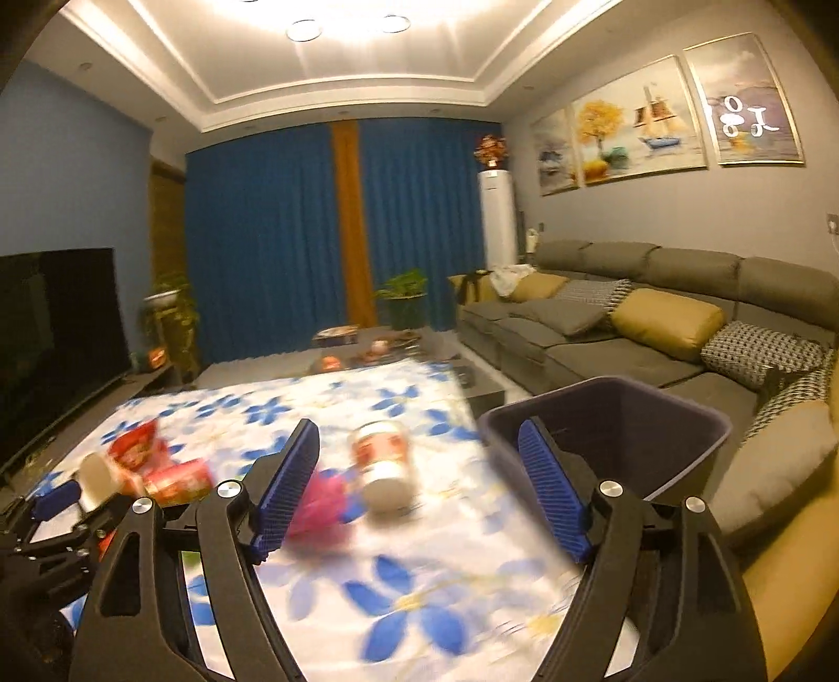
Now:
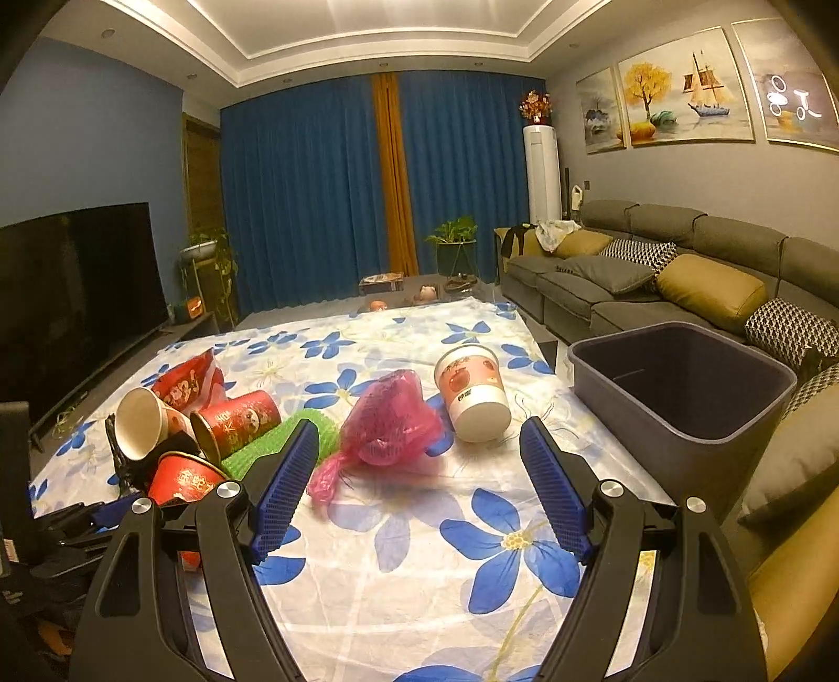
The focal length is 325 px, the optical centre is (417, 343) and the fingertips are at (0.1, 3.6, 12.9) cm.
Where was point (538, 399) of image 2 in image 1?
[450, 468]
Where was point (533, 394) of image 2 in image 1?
[446, 463]
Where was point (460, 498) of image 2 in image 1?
[365, 562]
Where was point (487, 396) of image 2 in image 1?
[388, 472]
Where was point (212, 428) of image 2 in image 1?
[155, 493]
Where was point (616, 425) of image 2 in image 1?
[527, 490]
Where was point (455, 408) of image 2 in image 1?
[360, 482]
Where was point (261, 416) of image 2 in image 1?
[200, 482]
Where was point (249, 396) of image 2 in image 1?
[187, 465]
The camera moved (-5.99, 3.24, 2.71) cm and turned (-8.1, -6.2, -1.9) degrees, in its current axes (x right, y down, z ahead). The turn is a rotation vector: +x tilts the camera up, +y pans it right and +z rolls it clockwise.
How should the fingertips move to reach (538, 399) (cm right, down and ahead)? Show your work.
In image 1: (450, 468)
Lens distortion: too large to triangulate
Estimated depth: about 34.4 cm
Right of the camera: about 13.7 cm
Down from the camera: about 6.3 cm
Offset = (right, down, depth) - fingertips = (13.7, 6.3, 34.4) - (0.1, 3.6, 12.9) = (13.6, 2.7, 21.5) cm
Would closing now pinch that exact spot? no
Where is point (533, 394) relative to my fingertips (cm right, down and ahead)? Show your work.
In image 1: (446, 463)
Lens distortion: too large to triangulate
Estimated depth: about 35.4 cm
Right of the camera: about 13.4 cm
Down from the camera: about 5.9 cm
Offset = (right, down, depth) - fingertips = (13.4, 5.9, 35.4) - (0.1, 3.6, 12.9) = (13.3, 2.3, 22.5) cm
Would closing now pinch that exact spot? no
